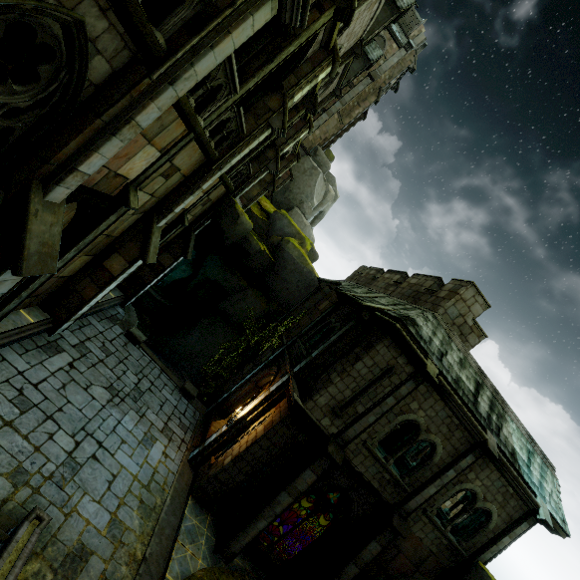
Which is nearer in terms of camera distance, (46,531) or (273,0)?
(273,0)

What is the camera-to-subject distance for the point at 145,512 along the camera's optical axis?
9682 mm

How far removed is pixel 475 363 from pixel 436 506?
5.65 m

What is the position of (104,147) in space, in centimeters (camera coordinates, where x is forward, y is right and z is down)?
(573, -326, -249)

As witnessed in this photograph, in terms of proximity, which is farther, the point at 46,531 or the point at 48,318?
the point at 48,318

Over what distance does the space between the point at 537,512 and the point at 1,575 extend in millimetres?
16163

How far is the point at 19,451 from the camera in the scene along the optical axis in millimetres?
7983

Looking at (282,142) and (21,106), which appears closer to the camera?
(21,106)

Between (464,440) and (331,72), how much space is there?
14313mm

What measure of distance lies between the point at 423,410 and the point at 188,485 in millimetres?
9214

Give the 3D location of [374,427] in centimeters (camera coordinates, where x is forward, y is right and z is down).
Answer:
(1110, 299, 486)

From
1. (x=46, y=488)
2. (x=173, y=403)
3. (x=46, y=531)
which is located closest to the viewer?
(x=46, y=531)

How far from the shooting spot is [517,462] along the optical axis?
1210cm

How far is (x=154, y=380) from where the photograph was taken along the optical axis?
50.0 ft

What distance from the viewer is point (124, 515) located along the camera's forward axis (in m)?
9.03

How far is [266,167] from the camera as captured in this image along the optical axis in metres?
17.4

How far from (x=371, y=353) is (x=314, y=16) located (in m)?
9.83

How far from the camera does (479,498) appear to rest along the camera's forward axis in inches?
465

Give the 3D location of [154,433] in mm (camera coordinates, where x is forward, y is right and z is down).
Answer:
(12586, -5382, 5717)

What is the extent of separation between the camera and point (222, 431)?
13.0m

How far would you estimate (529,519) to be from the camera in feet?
39.1

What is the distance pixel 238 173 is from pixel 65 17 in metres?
12.3

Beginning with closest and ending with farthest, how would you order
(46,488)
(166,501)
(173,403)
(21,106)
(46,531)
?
(21,106) < (46,531) < (46,488) < (166,501) < (173,403)
